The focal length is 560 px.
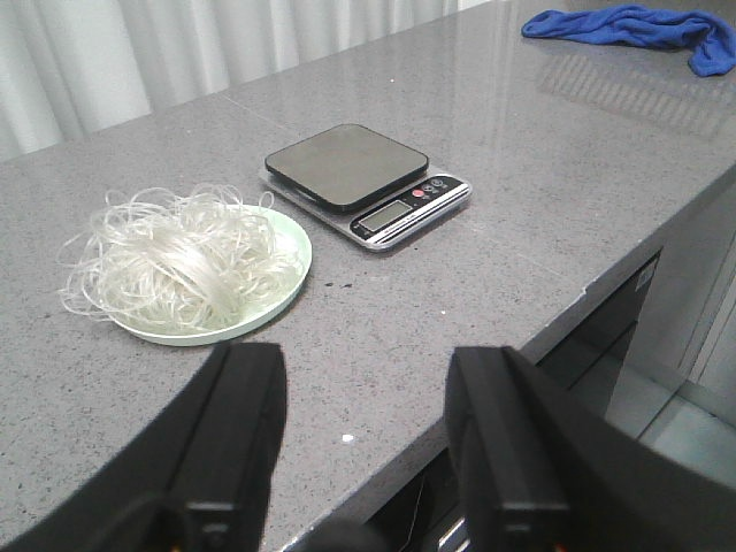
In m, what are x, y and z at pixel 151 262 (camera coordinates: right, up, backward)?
(-0.164, -0.009, -0.426)

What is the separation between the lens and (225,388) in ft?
0.32

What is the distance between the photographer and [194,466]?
3.12 inches

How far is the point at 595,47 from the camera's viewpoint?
958 mm

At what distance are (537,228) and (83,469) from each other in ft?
1.41

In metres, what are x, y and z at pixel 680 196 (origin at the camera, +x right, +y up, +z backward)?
(0.322, 0.056, -0.589)

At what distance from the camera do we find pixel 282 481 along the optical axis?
35.7cm

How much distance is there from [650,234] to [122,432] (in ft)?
1.58

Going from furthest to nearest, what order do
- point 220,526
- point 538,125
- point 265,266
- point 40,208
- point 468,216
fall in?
1. point 538,125
2. point 40,208
3. point 468,216
4. point 265,266
5. point 220,526

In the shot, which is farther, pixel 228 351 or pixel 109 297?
pixel 109 297

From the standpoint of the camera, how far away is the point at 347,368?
1.396ft

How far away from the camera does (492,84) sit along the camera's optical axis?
0.85m

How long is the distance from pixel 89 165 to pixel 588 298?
23.46 inches

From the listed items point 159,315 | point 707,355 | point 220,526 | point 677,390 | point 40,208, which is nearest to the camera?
point 220,526

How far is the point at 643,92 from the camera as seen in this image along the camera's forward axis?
2.632 ft

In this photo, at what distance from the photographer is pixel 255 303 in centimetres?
46.2

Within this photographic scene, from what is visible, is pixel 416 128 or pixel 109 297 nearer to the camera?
pixel 109 297

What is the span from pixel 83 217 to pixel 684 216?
0.63 meters

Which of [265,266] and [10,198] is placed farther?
[10,198]

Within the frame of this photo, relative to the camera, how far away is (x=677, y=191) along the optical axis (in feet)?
1.95

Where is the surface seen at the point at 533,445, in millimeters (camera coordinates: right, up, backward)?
(25, -30, -87)

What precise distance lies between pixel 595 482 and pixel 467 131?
687 mm

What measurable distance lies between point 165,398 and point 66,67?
54.8 cm
